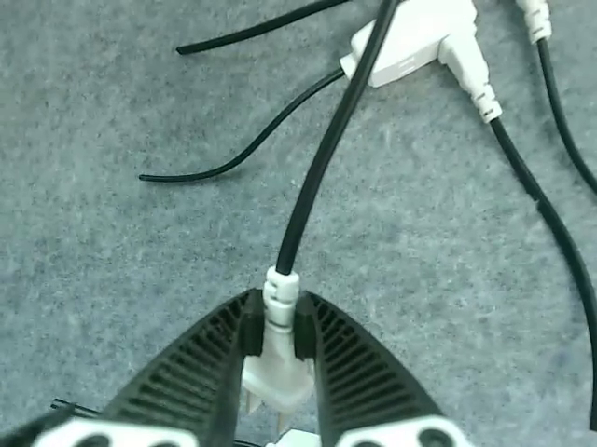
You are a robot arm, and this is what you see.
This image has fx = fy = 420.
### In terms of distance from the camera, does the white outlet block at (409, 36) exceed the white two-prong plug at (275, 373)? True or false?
true

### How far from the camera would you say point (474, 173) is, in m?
roughly 0.183 m

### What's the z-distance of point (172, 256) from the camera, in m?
roughly 0.225 m

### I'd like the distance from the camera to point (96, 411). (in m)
roughly 0.234 m

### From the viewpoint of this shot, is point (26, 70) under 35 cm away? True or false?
true

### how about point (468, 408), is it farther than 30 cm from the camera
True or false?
false

